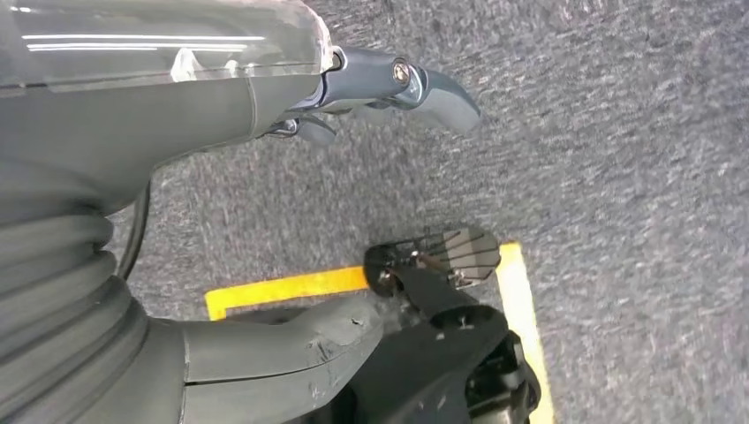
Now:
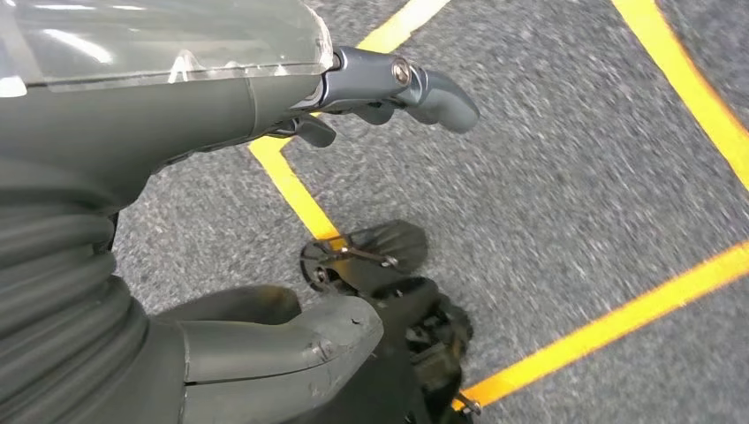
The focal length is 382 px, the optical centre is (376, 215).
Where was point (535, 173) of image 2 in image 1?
[599, 238]
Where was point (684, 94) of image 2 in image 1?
out of view
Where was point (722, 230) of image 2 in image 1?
out of view
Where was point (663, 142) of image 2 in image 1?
out of view
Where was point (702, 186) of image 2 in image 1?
out of view
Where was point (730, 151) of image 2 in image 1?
out of view
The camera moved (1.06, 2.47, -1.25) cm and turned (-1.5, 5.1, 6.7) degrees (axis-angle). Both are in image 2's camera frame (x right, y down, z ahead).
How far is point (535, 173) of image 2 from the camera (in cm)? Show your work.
Same point in image 1: (599, 238)
Lens distortion: small
Without the rotation = (599, 238) rotated by (1.5, -5.1, -6.7) degrees = (556, 204)
Parallax in y = 204 - 173 = 31 px
Pixels from centre = 204 - 215 = -11 px
Depth = (focal length * move down - pixels from centre * move ahead) / parallax = (382 * 2.47 - (-11) * (-1.25)) / 31 = (943.54 - 13.75) / 31 = 929.79 / 31 = 30.0 cm
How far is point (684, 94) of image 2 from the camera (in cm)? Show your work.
Same point in image 1: out of view, so can't triangulate
Depth ~ 27.1 cm
